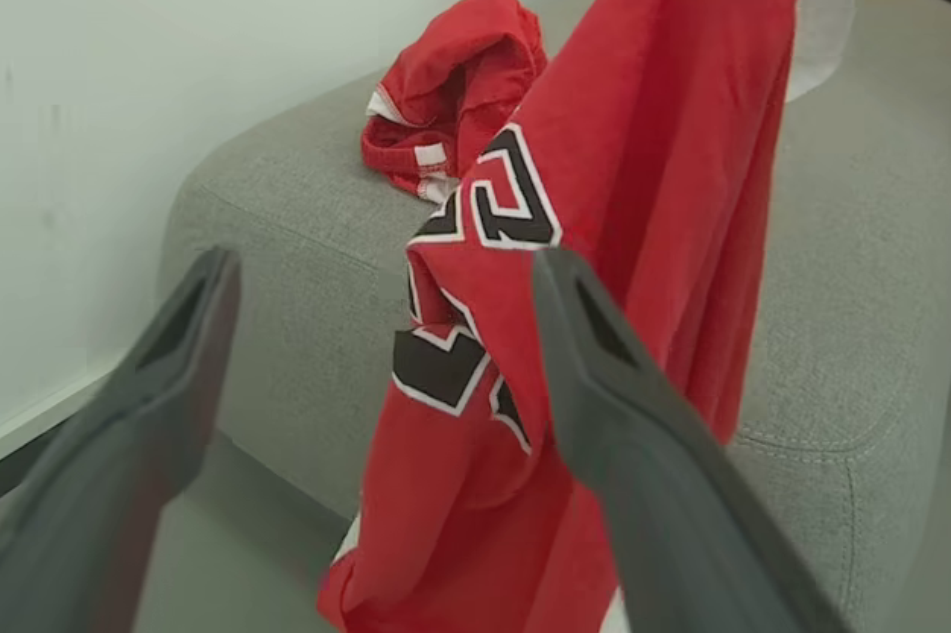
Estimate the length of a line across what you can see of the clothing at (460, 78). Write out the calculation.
Actual size ≈ 14.5 cm
Edges: (384, 175), (518, 5)
Apparent size = √((518 - 384)² + (175 - 5)²) = 216 px
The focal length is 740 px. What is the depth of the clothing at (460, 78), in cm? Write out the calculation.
Depth = focal length × actual size / apparent size = 740 × 14.5 / 216 = 49.7 cm
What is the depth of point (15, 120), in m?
0.59
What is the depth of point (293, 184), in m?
0.55
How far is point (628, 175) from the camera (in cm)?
21.8
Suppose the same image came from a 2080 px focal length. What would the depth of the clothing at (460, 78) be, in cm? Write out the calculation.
Depth = focal length × actual size / apparent size = 2080 × 14.5 / 216 = 139.6 cm
